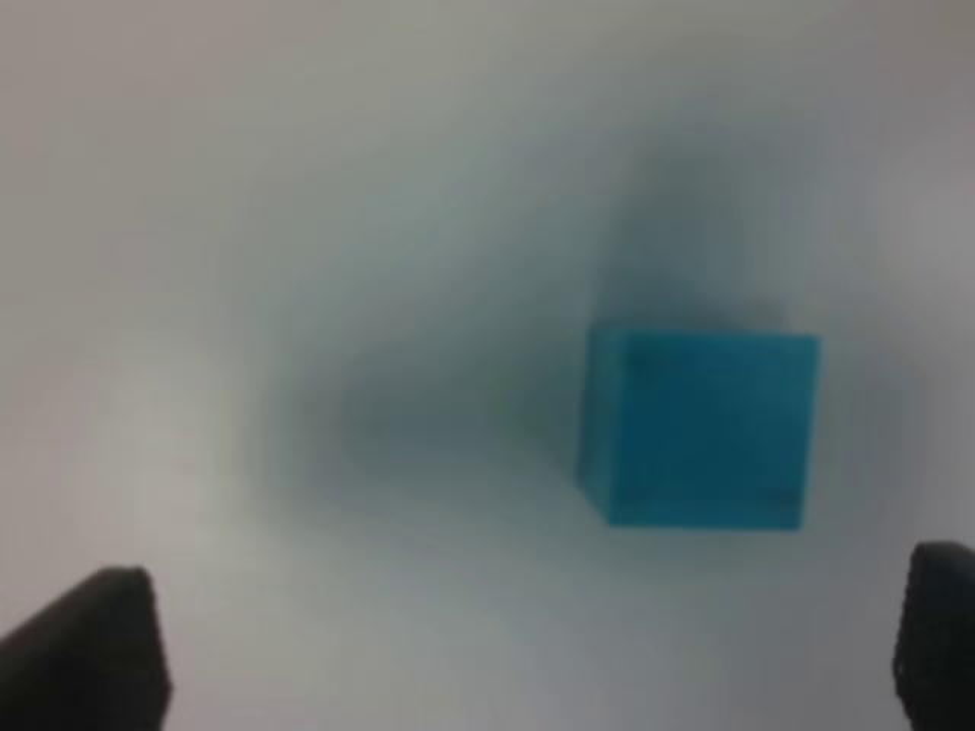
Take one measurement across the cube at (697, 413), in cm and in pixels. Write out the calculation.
Physical size: about 3.9 cm
Edges: (690, 528), (703, 332)
Size in pixels = sqrt((703 - 690)^2 + (528 - 332)^2) = 196 px
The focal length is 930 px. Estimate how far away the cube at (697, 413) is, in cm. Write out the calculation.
Distance from the camera = focal length * physical size / size in pixels = 930 * 3.9 / 196 = 18.5 cm
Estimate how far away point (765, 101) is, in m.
0.22
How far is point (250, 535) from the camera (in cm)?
21.6
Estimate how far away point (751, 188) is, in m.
0.22
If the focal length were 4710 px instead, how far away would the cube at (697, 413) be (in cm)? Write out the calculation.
Distance from the camera = focal length * physical size / size in pixels = 4710 * 3.9 / 196 = 93.7 cm
